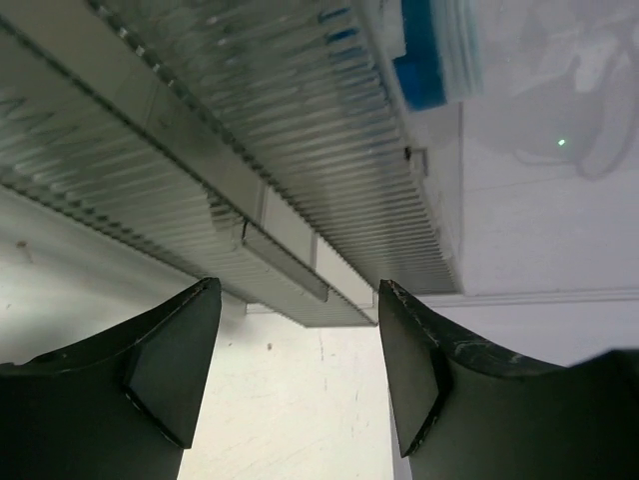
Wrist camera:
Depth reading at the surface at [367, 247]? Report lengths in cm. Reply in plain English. About 17.6 centimetres from the camera.
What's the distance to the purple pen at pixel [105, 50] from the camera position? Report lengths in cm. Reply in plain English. I can't spot any purple pen.
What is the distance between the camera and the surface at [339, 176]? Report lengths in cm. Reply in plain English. Approximately 12.4 centimetres.
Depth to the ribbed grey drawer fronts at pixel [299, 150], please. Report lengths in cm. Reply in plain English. Somewhere near 11.4 centimetres.
